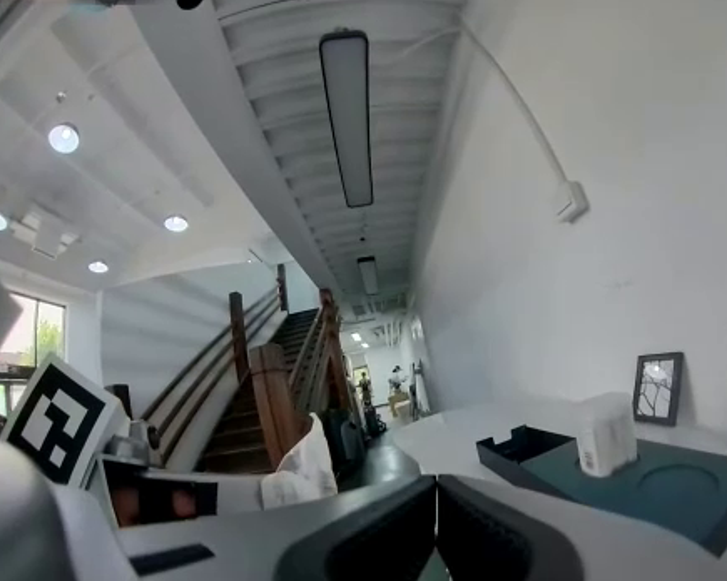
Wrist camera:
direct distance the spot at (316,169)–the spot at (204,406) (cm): 238.1
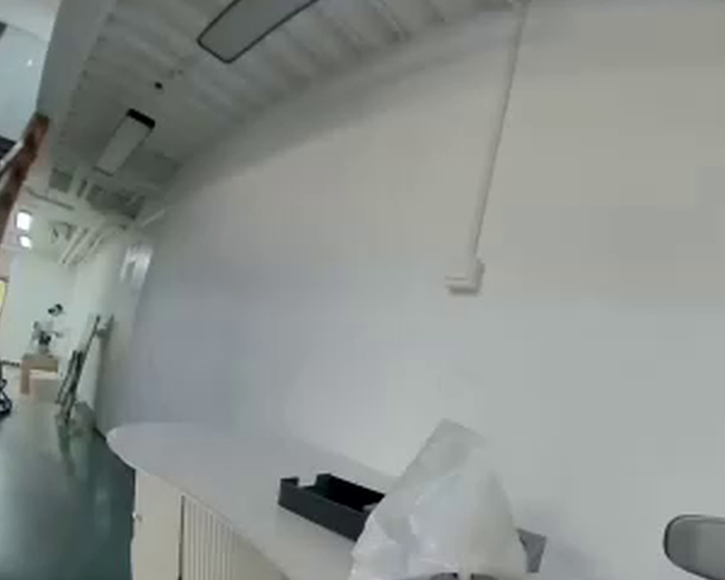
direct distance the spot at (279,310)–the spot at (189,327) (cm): 84.4
